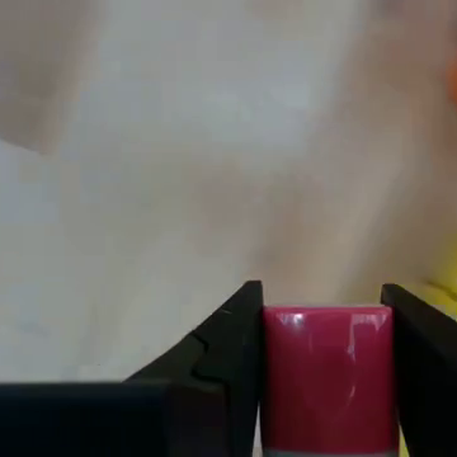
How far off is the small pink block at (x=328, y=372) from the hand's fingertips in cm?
2.9 cm
